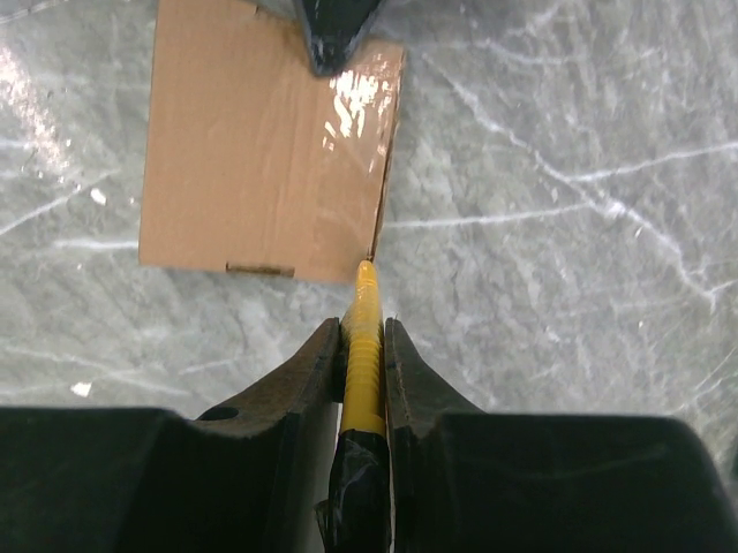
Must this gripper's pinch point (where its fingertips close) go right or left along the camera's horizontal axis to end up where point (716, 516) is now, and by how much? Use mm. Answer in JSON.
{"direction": "right", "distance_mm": 28}

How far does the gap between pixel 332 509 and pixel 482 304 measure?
24.4 cm

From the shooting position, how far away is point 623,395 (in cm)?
37.6

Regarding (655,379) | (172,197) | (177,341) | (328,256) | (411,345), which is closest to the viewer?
(411,345)

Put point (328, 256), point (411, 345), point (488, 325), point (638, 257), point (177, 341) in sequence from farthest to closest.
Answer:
point (638, 257)
point (488, 325)
point (177, 341)
point (328, 256)
point (411, 345)

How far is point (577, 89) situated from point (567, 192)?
68 mm

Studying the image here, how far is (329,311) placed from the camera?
0.281 m

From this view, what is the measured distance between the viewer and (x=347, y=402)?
10.4 cm

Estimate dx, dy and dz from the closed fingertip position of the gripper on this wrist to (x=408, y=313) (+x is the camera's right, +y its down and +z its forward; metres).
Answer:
(0.026, 0.008, 0.149)

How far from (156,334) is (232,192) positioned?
113 millimetres

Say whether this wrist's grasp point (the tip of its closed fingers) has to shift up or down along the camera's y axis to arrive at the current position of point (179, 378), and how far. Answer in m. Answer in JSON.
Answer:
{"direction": "down", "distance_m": 0.043}

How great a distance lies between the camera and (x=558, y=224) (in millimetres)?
317

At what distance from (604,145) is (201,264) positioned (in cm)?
27.7

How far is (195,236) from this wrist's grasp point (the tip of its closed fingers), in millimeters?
88

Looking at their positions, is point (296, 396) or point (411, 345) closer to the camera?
point (296, 396)

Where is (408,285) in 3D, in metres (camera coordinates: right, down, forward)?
(0.020, 0.007, 0.293)

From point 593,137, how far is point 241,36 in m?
0.242

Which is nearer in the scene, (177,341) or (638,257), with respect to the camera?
(177,341)

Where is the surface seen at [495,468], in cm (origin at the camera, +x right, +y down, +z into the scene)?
(0.8, 1.4, 3.1)

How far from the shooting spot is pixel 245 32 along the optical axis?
0.583ft

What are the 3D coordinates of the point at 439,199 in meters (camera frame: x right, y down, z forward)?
(0.039, -0.047, 0.286)

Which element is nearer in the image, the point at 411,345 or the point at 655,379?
the point at 411,345

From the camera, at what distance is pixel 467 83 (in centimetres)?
27.5

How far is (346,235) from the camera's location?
0.688 ft

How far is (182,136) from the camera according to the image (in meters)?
0.179

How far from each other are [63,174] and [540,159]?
0.277 metres

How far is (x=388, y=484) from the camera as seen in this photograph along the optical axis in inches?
3.42
